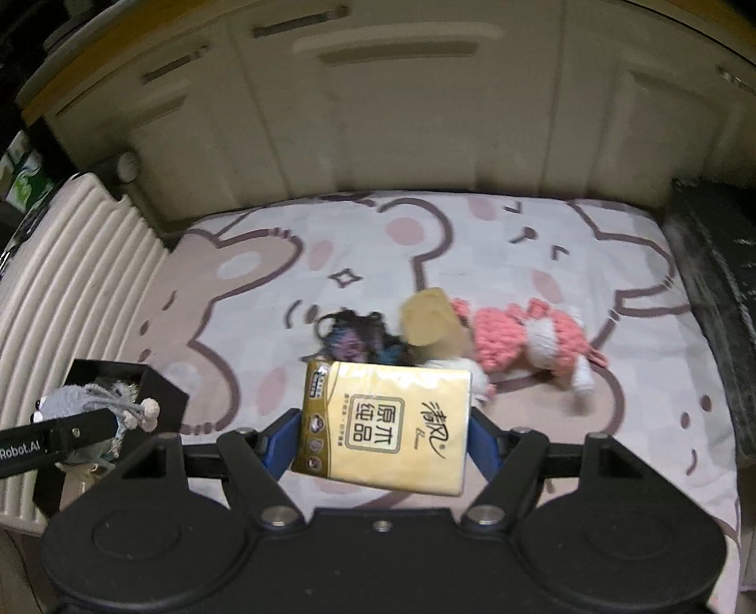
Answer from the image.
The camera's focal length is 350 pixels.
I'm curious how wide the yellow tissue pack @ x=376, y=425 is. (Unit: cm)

6.4 cm

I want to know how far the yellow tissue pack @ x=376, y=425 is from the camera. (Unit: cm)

13.0 cm

